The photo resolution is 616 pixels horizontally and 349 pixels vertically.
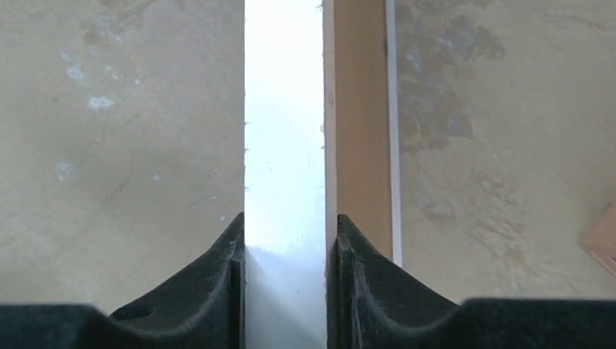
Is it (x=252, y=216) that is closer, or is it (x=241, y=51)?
(x=252, y=216)

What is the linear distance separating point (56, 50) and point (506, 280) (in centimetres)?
46.9

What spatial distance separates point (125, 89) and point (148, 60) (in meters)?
0.035

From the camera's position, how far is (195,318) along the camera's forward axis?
0.067 m

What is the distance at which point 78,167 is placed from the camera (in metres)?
0.423

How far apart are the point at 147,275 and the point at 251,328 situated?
337mm

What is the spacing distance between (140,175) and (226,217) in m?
0.088

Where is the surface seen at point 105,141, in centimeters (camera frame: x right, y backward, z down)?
(-18.6, -42.6, -3.0)

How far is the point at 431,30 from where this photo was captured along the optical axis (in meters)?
0.452

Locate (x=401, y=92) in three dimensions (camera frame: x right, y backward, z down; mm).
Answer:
(87, -446, -77)

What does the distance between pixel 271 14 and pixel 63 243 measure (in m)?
0.375

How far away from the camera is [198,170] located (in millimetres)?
429

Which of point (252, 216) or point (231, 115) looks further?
point (231, 115)

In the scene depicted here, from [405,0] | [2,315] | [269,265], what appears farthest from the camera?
[405,0]

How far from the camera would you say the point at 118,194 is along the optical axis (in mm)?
423

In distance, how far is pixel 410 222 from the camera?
1.434ft

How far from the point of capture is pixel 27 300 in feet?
1.367

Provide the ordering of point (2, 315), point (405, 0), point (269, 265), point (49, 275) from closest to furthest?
point (2, 315), point (269, 265), point (49, 275), point (405, 0)

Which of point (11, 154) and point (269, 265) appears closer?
point (269, 265)

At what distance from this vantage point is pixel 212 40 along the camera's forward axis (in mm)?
439

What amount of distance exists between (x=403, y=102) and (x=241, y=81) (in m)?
0.153

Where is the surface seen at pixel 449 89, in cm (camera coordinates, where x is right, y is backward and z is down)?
(13.4, -44.9, -8.1)

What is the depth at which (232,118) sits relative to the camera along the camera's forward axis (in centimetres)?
43.4
